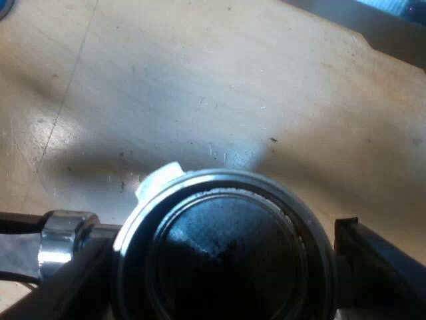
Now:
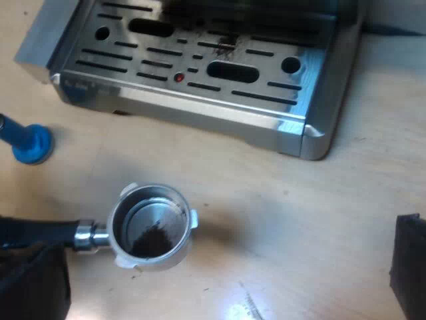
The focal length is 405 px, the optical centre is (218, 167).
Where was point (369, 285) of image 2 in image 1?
out of view
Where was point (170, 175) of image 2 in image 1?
[216, 79]
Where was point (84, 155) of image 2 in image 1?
[66, 17]
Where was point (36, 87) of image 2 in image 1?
out of view
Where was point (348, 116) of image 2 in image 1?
out of view
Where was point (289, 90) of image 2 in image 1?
out of view
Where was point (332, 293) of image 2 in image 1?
out of view
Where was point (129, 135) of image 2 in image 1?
out of view
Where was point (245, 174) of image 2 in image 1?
[351, 97]
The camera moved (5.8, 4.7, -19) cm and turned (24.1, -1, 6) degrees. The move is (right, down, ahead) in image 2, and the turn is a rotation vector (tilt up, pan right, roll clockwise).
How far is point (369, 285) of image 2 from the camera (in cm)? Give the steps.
In image 1: out of view, so can't triangulate
Depth ≈ 37.6 cm
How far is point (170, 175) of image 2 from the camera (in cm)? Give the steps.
In image 1: (216, 79)
Lens distortion: small
With the camera's turn undone = (216, 79) rotated by (-24.1, 1, -6) degrees = (223, 252)
Parallax in y = 252 − 175 = 77 px
Pixels from centre = 252 − 167 = 85 px
Depth = (focal length × move down − pixels from centre × move ahead) ÷ parallax = (405 × 4.7 − 85 × (-19)) ÷ 77 = (1903.5 − (-1615)) ÷ 77 = 3518.5 ÷ 77 = 45.7 cm
